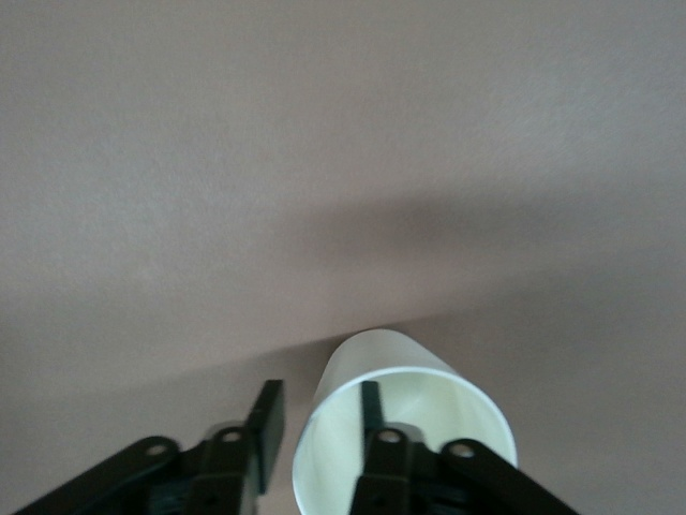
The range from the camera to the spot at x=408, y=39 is 8 in.
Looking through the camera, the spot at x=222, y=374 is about 9 in away.
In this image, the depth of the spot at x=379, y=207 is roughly 8 in.
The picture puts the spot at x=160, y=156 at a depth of 8 in.
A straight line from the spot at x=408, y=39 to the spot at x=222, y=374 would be 8 in long.
